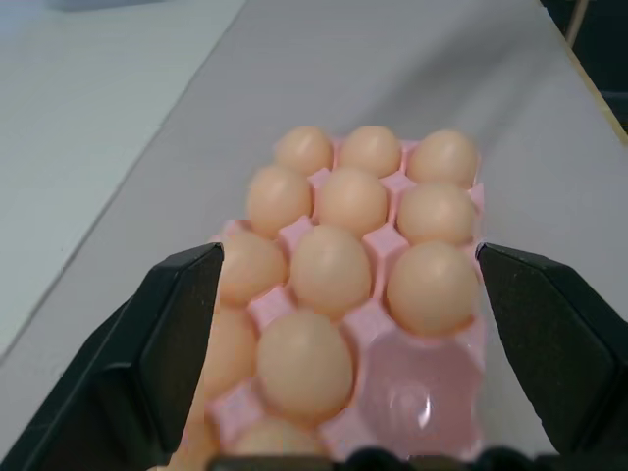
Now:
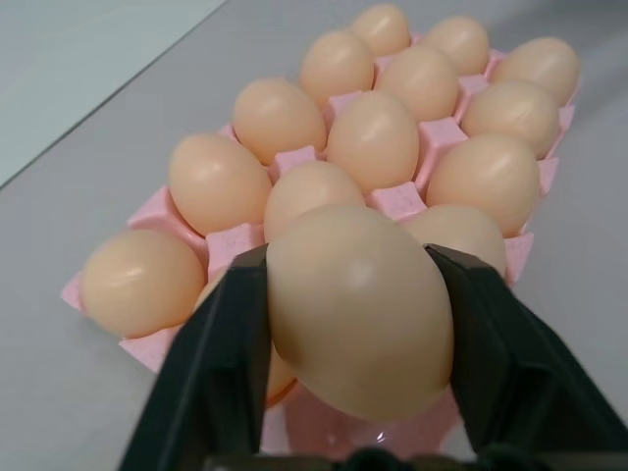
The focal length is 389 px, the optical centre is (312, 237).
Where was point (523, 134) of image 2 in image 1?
[449, 231]
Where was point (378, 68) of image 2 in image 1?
[312, 186]
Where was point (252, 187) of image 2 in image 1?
[238, 343]
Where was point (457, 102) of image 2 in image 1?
[388, 205]
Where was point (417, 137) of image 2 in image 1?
[365, 255]
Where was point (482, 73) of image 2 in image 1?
[399, 168]
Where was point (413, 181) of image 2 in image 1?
[372, 295]
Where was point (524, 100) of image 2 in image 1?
[441, 201]
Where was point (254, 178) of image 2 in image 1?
[237, 333]
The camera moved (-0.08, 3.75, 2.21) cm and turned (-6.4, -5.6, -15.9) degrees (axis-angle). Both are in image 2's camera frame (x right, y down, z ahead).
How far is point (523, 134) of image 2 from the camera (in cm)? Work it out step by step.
In image 1: (449, 231)
Lens distortion: small
Without the rotation = (449, 231) rotated by (6.4, 5.6, 15.9) degrees = (496, 232)
Shift in y = 232 - 134 = 98 px
Pixels from centre = 232 - 237 = -5 px
Depth = (focal length * move down - pixels from centre * move ahead) / shift = (389 * 3.75 - (-5) * 2.21) / 98 = (1458.75 - (-11.05)) / 98 = 1469.8 / 98 = 15.0 cm
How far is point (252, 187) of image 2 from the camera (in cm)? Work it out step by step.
In image 1: (238, 343)
Lens distortion: small
Without the rotation = (238, 343) rotated by (6.4, 5.6, 15.9) degrees = (258, 279)
Shift in y = 279 - 187 = 92 px
Pixels from centre = 279 - 237 = 42 px
Depth = (focal length * move down - pixels from centre * move ahead) / shift = (389 * 3.75 - 42 * 2.21) / 92 = (1458.75 - 92.82) / 92 = 1365.93 / 92 = 14.8 cm
